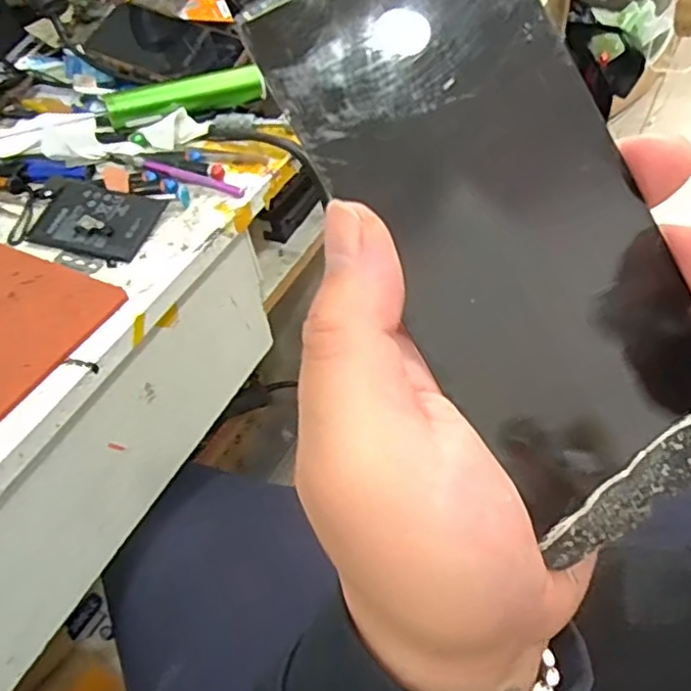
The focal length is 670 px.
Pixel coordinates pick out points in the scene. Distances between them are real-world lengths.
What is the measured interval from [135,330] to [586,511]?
1.206 ft

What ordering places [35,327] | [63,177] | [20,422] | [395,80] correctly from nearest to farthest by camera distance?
[395,80], [20,422], [35,327], [63,177]

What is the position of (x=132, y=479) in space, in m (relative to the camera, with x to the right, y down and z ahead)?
(-0.168, 0.106, 0.531)

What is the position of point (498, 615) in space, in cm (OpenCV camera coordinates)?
(3.3, 5.9, 14.6)

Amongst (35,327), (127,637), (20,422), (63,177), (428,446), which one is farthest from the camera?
(63,177)

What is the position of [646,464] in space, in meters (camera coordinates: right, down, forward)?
(0.078, 0.031, 0.175)

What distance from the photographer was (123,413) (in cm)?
50.9

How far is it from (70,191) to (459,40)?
473 millimetres

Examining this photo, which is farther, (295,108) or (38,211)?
(38,211)

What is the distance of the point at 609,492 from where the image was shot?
0.174 metres

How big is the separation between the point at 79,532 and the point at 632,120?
208.7cm

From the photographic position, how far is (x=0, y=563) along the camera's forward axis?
0.434 metres

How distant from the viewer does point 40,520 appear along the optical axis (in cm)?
45.3

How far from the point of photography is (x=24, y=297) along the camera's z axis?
1.596 ft

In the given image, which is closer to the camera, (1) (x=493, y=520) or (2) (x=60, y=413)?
(1) (x=493, y=520)

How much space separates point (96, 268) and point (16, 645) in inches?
10.76

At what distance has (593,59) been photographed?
1.811m

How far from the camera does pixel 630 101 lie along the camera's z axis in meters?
1.877

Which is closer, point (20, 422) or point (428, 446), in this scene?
point (428, 446)

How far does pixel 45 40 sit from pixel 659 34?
1.683m

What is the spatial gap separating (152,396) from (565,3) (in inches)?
58.58

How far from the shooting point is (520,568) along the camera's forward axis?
0.149 m

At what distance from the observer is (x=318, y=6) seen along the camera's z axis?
6.43 inches
